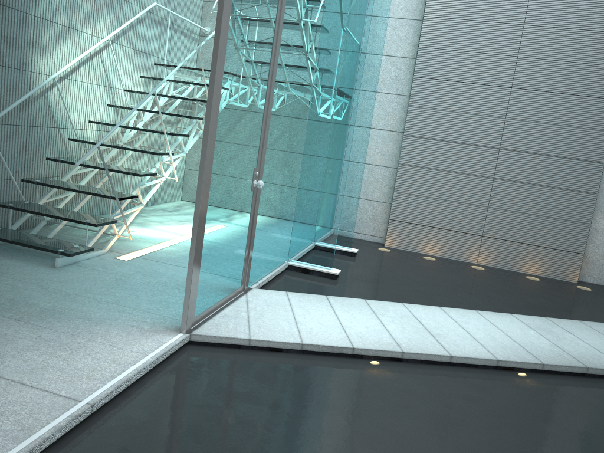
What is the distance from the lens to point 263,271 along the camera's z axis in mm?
3710

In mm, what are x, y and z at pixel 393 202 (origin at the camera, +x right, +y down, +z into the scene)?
(1006, -70, 5736)

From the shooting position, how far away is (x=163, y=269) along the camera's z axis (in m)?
3.58

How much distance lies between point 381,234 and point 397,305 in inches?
98.0

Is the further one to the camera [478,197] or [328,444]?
[478,197]

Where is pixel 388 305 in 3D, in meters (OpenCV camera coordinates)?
(0.58, 0.65, 3.50)

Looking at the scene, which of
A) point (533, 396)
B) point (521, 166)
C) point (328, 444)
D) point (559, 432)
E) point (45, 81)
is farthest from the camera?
point (521, 166)

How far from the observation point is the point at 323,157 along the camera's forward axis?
4.15m

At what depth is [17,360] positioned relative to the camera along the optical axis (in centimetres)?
209

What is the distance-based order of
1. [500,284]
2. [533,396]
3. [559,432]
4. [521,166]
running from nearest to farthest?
[559,432]
[533,396]
[500,284]
[521,166]

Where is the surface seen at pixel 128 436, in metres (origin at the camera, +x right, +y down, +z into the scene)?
(-0.60, 0.79, 1.81)

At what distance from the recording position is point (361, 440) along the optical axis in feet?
6.51

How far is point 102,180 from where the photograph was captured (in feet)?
13.4

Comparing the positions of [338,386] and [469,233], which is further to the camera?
[469,233]

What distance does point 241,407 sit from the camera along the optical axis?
2.10m

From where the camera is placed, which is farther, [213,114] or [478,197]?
[478,197]

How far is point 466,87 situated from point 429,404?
393 centimetres

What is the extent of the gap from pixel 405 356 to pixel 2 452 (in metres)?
1.87

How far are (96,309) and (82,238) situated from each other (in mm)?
1547

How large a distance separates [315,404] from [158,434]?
67cm

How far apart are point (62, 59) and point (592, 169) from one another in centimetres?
499

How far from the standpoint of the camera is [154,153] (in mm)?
4073

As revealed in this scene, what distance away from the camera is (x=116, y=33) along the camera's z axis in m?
4.79
